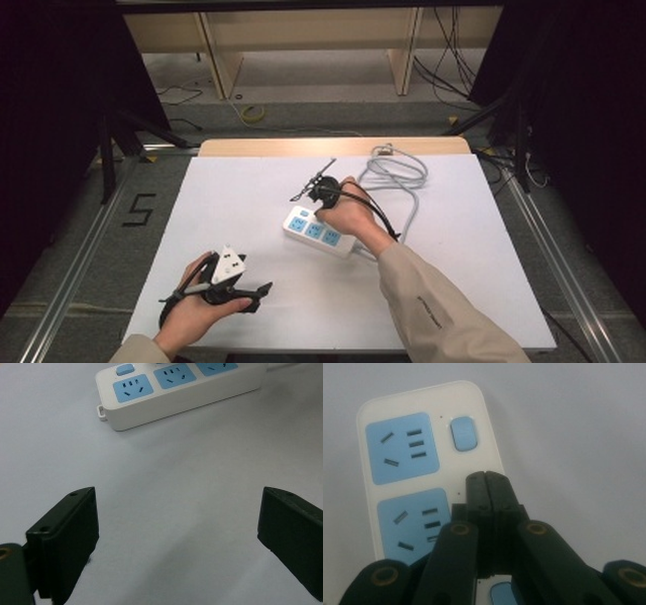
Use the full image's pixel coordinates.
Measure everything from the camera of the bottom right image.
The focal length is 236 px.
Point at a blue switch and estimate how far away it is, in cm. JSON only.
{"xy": [463, 433], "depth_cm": 12.0}
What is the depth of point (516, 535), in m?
0.071
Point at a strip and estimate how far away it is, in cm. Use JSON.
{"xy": [398, 454], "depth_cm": 12.0}
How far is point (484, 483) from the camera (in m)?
0.088
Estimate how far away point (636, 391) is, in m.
0.160
